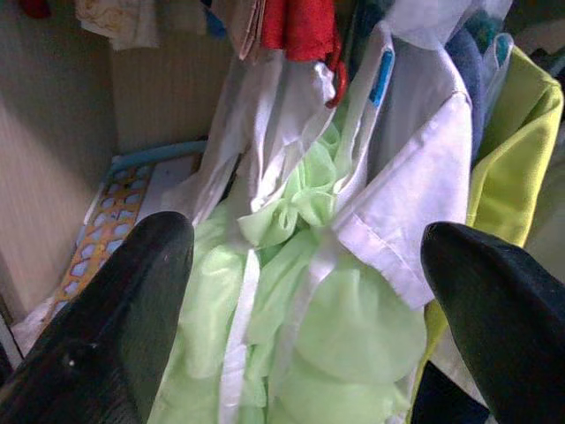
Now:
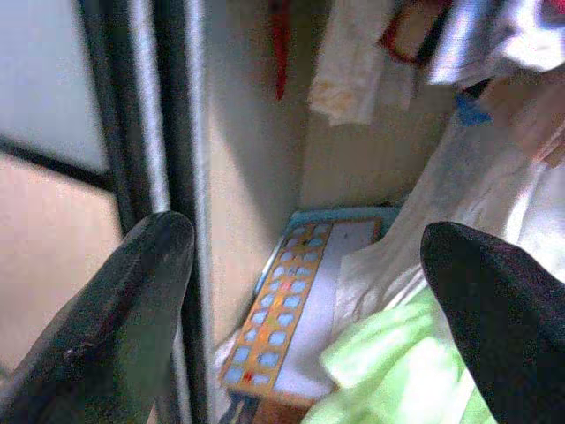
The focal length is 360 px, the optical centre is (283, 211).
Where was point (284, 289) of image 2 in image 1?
[106, 235]
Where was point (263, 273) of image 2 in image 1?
[84, 224]
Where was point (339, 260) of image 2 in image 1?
[160, 196]
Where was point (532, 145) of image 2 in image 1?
[238, 43]
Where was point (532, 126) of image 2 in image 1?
[238, 26]
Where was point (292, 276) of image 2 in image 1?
[114, 221]
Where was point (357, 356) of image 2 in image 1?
hidden
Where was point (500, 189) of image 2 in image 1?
[251, 97]
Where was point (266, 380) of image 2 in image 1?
hidden
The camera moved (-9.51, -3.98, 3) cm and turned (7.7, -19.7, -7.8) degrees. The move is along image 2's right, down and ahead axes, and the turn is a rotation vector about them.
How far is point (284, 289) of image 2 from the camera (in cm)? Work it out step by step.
Match in image 1: (106, 235)
Lens distortion: small
Corrected for the turn = (106, 235) rotated by (-7.7, 19.7, 7.8) degrees = (236, 265)
Parallax in x = 236 - 284 = -48 px
Pixels from centre = 236 - 283 = -47 px
Depth = (focal length * move right - pixels from centre * move ahead) / parallax = (360 * (-9.51) - (-47) * 3) / (-48) = (-3423.6 - (-141)) / (-48) = -3282.6 / (-48) = 68.4 cm
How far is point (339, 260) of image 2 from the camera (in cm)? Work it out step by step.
Match in image 1: (160, 196)
Lens distortion: small
Corrected for the turn = (160, 196) rotated by (-7.7, 19.7, 7.8) degrees = (288, 237)
Parallax in x = 288 - 339 = -51 px
Pixels from centre = 288 - 283 = 5 px
Depth = (focal length * move right - pixels from centre * move ahead) / parallax = (360 * (-9.51) - 5 * 3) / (-51) = (-3423.6 - 15) / (-51) = -3438.6 / (-51) = 67.4 cm
